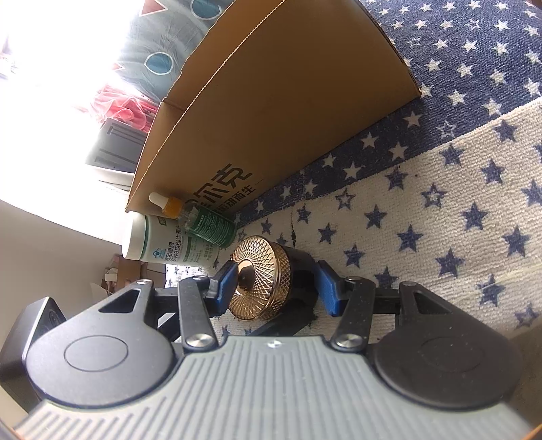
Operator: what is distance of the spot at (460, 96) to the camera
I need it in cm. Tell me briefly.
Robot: It's 12.5 centimeters away.
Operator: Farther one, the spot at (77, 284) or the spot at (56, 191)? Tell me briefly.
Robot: The spot at (77, 284), I'd say.
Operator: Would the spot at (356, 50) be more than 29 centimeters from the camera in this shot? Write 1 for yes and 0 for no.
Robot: 0
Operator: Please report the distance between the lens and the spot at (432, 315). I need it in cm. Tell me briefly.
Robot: Somewhere near 6.0 centimeters.
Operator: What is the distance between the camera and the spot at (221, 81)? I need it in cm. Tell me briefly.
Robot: Roughly 13.9 centimeters from the viewpoint.
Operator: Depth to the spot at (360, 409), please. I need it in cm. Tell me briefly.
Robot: 3.4 centimeters or so.
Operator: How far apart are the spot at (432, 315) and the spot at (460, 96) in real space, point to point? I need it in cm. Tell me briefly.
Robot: That's roughly 14.8 centimeters.
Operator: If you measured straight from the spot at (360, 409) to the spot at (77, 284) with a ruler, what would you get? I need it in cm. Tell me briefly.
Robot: Straight line: 160.3 centimeters.
